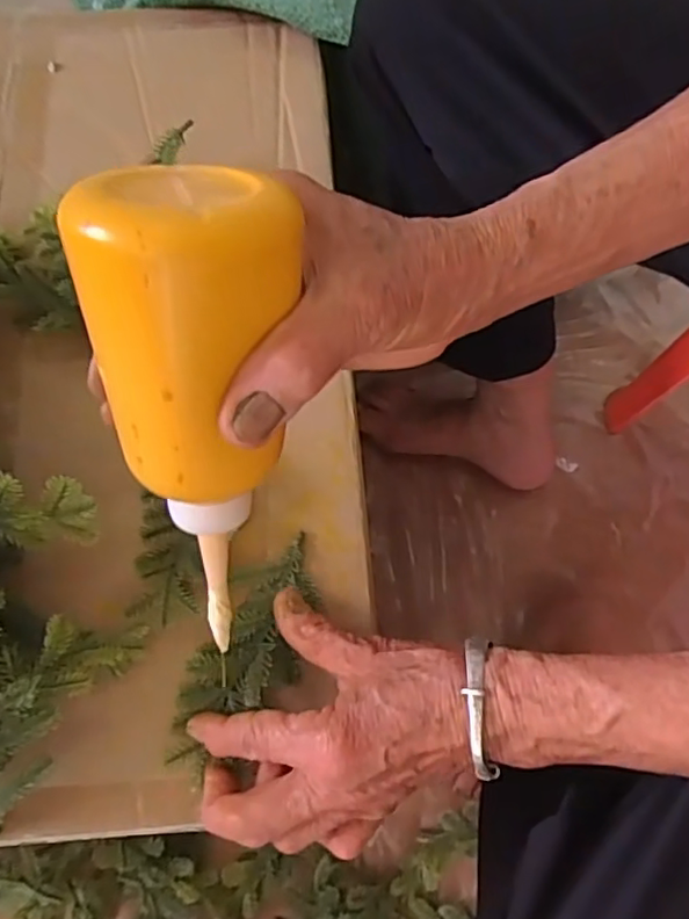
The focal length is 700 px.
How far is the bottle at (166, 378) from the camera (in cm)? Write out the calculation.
Edge pixels: (92, 175), (227, 649)
Real size ≈ 16.5 cm
Size in the image = sqrt((227 - 92)^2 + (649 - 175)^2) = 493 px
Depth = focal length * real size / size in the image = 700 * 16.5 / 493 = 23.4 cm
